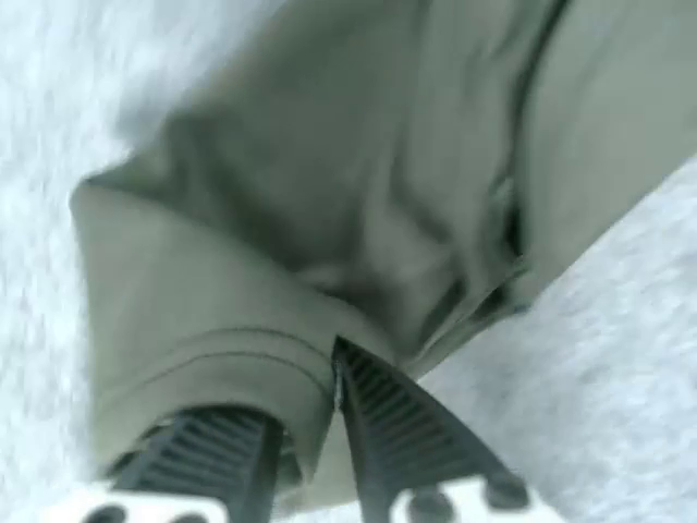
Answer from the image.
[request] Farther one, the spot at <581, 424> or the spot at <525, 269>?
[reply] the spot at <581, 424>
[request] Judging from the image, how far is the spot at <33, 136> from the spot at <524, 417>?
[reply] 0.243 metres
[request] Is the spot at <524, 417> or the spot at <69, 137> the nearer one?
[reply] the spot at <69, 137>
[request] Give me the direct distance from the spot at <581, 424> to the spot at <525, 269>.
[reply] 0.087 metres
